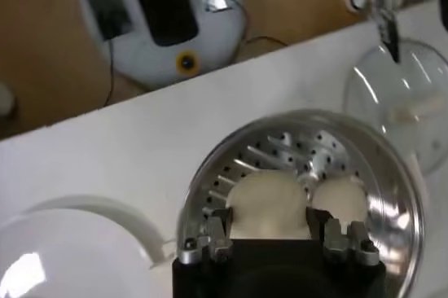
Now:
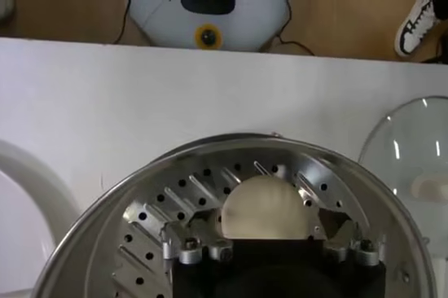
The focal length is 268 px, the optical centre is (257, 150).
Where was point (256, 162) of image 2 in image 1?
[269, 136]
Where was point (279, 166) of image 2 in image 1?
[284, 133]
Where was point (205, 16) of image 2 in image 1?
[179, 46]
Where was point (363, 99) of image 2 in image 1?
[330, 67]
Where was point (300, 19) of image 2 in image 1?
[257, 16]
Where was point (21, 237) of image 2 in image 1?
[124, 254]
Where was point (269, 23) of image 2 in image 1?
[232, 30]
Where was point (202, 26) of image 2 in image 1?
[179, 55]
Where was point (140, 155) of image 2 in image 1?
[183, 169]
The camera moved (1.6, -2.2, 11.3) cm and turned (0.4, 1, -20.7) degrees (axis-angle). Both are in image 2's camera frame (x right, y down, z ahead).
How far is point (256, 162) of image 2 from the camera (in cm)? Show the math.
Match in image 1: (269, 136)
Lens distortion: small
Without the rotation = (269, 136) rotated by (-0.4, -1, 20.7) degrees = (268, 142)
Disparity in y = 142 − 162 = -20 px
Pixels from centre = 142 − 150 = -8 px
Depth = (focal length × move down − pixels from centre × move ahead) / disparity = (268 × (-2.2) − (-8) × 11.3) / (-20) = (-589.6 − (-90.4)) / (-20) = -499.2 / (-20) = 25.0 cm
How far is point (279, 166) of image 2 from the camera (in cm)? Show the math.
Match in image 1: (284, 133)
Lens distortion: small
Without the rotation = (284, 133) rotated by (-0.4, -1, 20.7) degrees = (283, 145)
Disparity in y = 145 − 166 = -21 px
Pixels from centre = 145 − 150 = -5 px
Depth = (focal length × move down − pixels from centre × move ahead) / disparity = (268 × (-2.2) − (-5) × 11.3) / (-21) = (-589.6 − (-56.5)) / (-21) = -533.1 / (-21) = 25.4 cm
